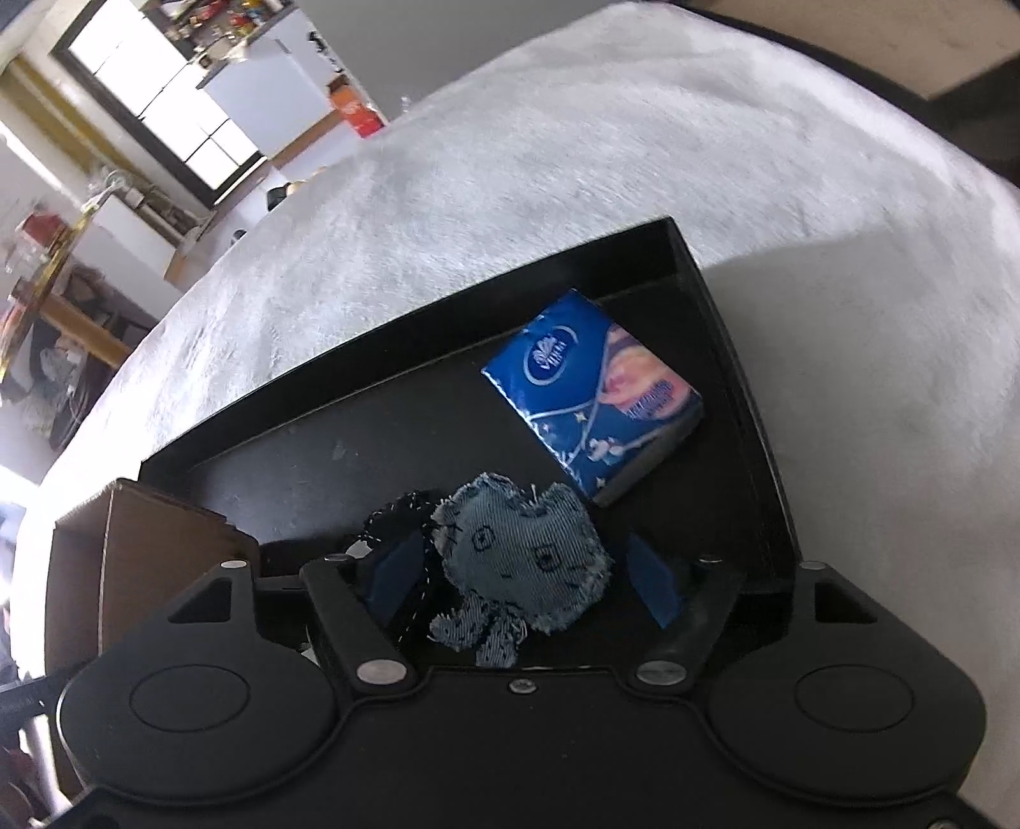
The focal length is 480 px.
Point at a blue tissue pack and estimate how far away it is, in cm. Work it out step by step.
Pixel: (604, 404)
Opposite edges: (542, 441), (643, 346)
Size in the image = √((643 - 542)² + (441 - 346)²) = 139 px
True size ≈ 4.5 cm
Depth = focal length · true size / size in the image = 480 · 4.5 / 139 = 15.5 cm
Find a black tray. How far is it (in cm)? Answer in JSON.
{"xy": [391, 412], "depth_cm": 21.2}
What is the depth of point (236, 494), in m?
0.247
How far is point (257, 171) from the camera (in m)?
2.208
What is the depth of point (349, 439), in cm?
21.8
